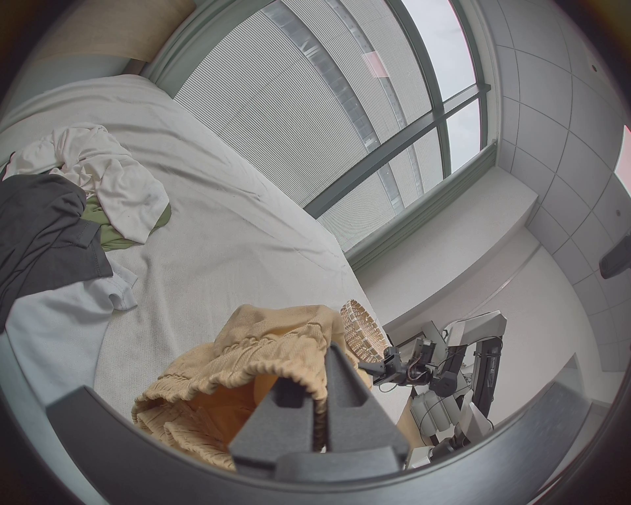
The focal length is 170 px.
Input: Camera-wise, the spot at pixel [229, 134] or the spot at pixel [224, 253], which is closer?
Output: Checking the spot at pixel [229, 134] against the spot at pixel [224, 253], the one with less depth is the spot at pixel [224, 253].
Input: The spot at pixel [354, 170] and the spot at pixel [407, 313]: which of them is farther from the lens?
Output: Of the spot at pixel [354, 170] and the spot at pixel [407, 313], the more distant from the viewpoint is the spot at pixel [407, 313].
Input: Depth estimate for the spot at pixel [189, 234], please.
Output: Seen from the camera, the spot at pixel [189, 234] lies at a depth of 310 mm.
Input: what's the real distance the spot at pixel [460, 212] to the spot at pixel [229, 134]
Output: A straight line from the spot at pixel [460, 212] to the spot at pixel [229, 134] would be 2549 mm long.
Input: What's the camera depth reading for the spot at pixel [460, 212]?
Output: The distance between the lens and the spot at pixel [460, 212] is 1717 mm.
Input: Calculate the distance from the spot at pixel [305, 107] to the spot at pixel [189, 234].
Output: The distance separating the spot at pixel [305, 107] and the spot at pixel [189, 234] is roughly 1156 mm.
